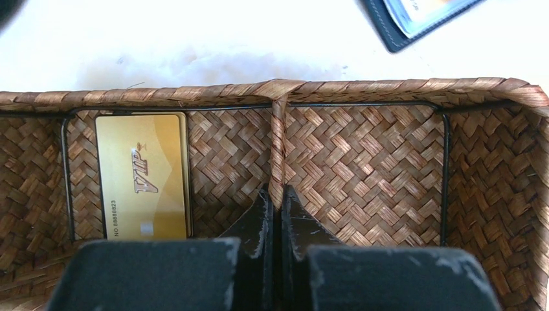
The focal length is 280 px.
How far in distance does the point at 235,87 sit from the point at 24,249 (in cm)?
16.8

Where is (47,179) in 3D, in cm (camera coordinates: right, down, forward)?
(-15.1, 1.6, 18.0)

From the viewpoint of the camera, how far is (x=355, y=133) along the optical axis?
0.178m

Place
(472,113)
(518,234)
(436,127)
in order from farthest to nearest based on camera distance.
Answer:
(436,127) > (472,113) > (518,234)

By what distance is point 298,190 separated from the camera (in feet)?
0.603

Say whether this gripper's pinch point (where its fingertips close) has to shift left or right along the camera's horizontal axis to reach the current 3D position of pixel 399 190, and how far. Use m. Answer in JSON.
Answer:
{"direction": "right", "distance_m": 0.078}

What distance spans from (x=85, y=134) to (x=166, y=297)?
0.201 m

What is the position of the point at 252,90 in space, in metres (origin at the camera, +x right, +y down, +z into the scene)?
(-0.011, -0.026, 0.112)

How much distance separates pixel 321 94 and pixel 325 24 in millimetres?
91

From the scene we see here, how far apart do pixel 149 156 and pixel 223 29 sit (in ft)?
0.330

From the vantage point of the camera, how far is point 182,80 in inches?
7.74

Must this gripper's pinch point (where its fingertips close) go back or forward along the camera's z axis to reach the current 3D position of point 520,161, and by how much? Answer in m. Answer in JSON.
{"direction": "back", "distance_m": 0.027}

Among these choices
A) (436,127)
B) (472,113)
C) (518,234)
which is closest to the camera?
(518,234)

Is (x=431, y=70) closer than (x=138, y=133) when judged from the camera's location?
No

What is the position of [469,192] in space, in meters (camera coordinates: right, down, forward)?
(0.108, 0.021, 0.158)

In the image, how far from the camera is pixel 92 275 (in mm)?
31

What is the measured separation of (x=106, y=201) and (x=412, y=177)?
0.192 metres

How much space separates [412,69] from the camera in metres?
0.191

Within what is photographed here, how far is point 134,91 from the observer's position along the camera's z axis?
0.400ft

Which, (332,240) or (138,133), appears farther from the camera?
(138,133)

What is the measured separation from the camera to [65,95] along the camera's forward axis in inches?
4.86

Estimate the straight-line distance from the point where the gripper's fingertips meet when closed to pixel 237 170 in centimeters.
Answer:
4.5

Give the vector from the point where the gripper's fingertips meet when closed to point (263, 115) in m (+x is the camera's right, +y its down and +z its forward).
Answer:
(-0.010, -0.045, 0.029)

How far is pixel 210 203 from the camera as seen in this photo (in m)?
0.186

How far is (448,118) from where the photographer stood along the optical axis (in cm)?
17.3

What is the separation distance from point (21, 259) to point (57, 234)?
24 mm

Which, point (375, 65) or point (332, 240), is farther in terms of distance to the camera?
point (375, 65)
